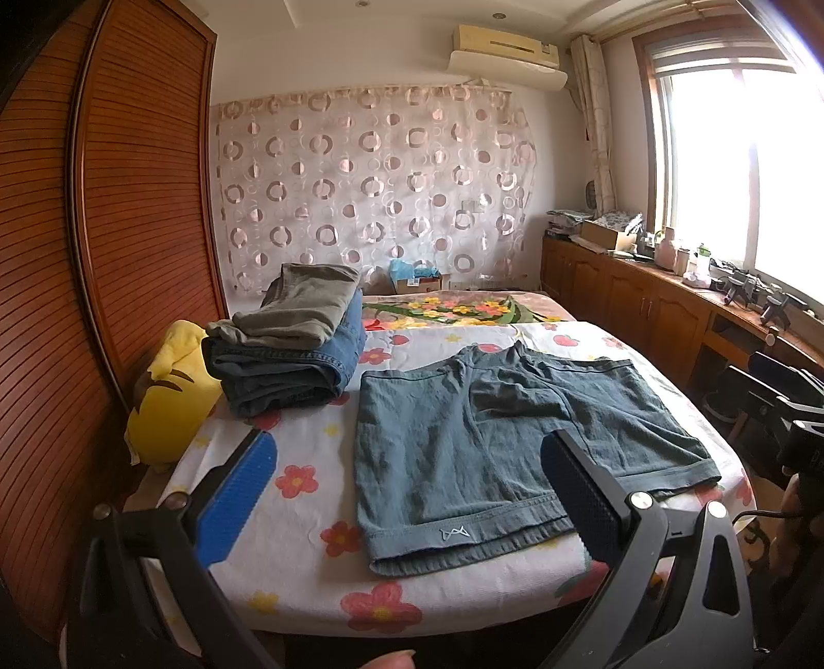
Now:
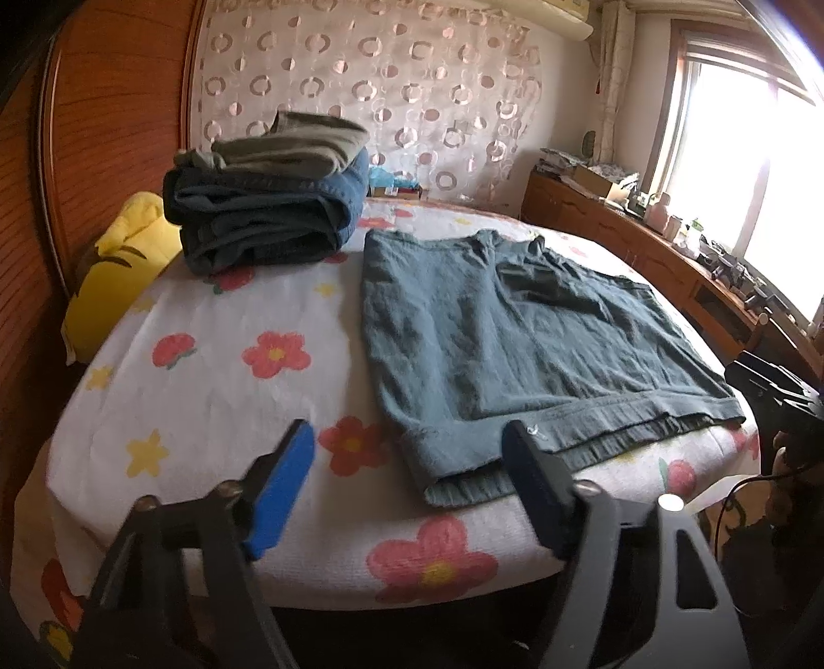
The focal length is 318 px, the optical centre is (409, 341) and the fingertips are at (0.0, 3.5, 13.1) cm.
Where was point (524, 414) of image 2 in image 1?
[456, 518]
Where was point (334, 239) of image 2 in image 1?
[334, 390]
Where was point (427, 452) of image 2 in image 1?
[373, 545]
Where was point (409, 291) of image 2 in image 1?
[388, 429]
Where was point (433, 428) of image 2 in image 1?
[382, 531]
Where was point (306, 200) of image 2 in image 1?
[305, 368]
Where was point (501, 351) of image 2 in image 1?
[452, 470]
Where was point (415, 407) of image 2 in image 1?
[377, 518]
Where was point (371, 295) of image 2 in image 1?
[360, 435]
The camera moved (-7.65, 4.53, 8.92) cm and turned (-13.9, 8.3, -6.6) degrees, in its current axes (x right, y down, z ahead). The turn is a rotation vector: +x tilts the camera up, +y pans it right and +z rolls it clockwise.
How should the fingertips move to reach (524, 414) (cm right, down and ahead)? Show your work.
Match in image 1: (456, 518)
Lens distortion: large, but it has little effect on this depth
Corrected for the turn = (456, 518) rotated by (13.9, -8.3, 6.6) degrees = (393, 428)
Disparity in x = 393 - 524 = -131 px
Pixels from centre = 393 - 409 = -16 px
Depth = (focal length * move right - pixels from centre * move ahead) / disparity = (318 * (-7.65) - (-16) * 8.92) / (-131) = (-2432.7 - (-142.72)) / (-131) = -2289.98 / (-131) = 17.5 cm
Right of the camera ≈ 6.7 cm
Down from the camera ≈ 4.2 cm
From the fingertips = (right, down, depth) - fingertips = (6.7, 4.2, 17.5) - (0.0, 3.5, 13.1) = (6.7, 0.7, 4.4) cm
Would the fingertips close on that exact spot? no
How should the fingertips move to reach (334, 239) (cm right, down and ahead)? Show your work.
Match in image 1: (334, 390)
Lens distortion: too large to triangulate
Estimated depth ≈ 26.2 cm
Right of the camera ≈ -6.6 cm
Down from the camera ≈ -9.0 cm
From the fingertips = (right, down, depth) - fingertips = (-6.6, -9.0, 26.2) - (0.0, 3.5, 13.1) = (-6.6, -12.5, 13.1) cm
Would the fingertips close on that exact spot? no
